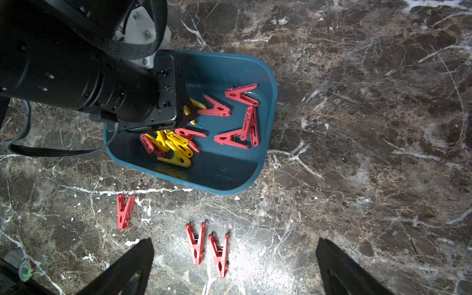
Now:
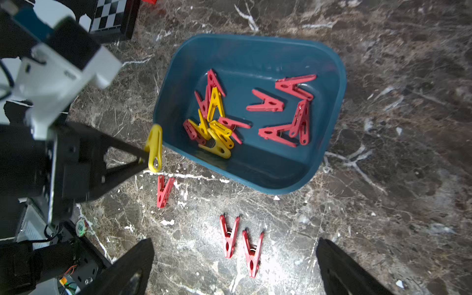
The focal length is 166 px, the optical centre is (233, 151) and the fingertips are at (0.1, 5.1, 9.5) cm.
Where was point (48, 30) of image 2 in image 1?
out of view
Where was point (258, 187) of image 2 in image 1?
[217, 191]
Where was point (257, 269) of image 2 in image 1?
[226, 268]
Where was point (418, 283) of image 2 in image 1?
[353, 248]
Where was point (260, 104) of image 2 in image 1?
[210, 111]
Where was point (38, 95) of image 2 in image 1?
out of view
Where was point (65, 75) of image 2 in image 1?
out of view
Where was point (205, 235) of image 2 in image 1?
[173, 248]
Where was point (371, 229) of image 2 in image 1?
[315, 211]
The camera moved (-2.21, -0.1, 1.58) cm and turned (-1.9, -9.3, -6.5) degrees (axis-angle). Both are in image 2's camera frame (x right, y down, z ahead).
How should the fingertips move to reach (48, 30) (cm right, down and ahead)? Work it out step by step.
Match in image 1: out of view, so can't triangulate
Depth by eye ≈ 12.5 cm
Right of the camera ≈ -14.0 cm
Down from the camera ≈ -8.5 cm
Offset = (right, down, depth) - fingertips = (-14.0, -8.5, 12.5) - (0.1, 5.1, 9.5) = (-14.1, -13.6, 3.0) cm
If I closed now, would that point be between the fingertips? no
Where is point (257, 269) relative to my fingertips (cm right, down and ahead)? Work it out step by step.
Match in image 1: (226, 268)
Lens distortion: small, but non-square pixels can throw off triangulation
Depth by eye ≈ 22.8 cm
Right of the camera ≈ 3.3 cm
Down from the camera ≈ 15.1 cm
Offset = (right, down, depth) - fingertips = (3.3, 15.1, 22.8) - (0.1, 5.1, 9.5) = (3.2, 10.0, 13.3) cm
If I closed now, would that point be between the fingertips? no
